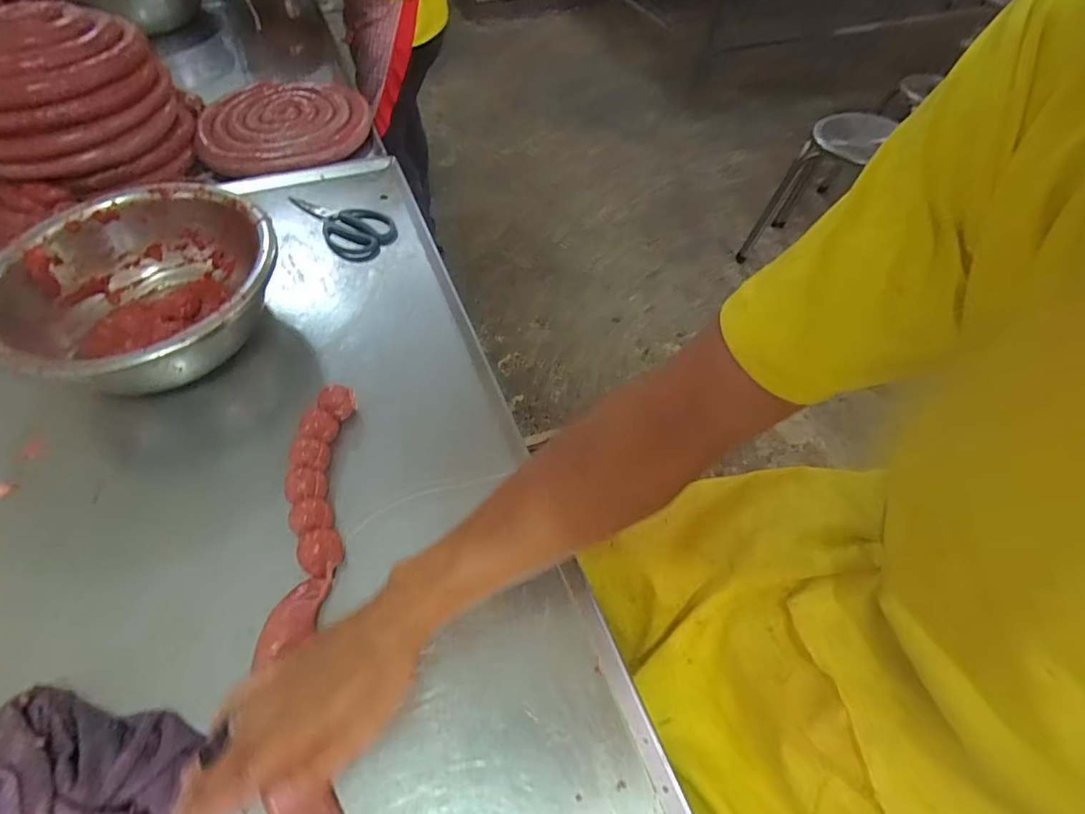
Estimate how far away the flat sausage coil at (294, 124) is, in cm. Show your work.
Edges: (195, 139), (370, 112)
Actual size ~ 31.0 cm
Apparent size = sqrt((370 - 195)**2 + (139 - 112)**2) = 177 px
Focal length ~ 510 px
Distance = focal length * actual size / apparent size = 510 * 31.0 / 177 = 89.3 cm
